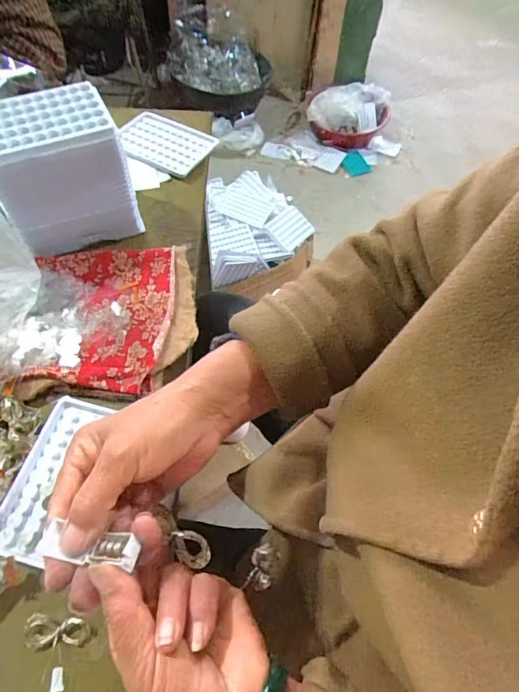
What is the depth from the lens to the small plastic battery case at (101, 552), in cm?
22.8
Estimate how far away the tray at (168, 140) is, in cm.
56.6
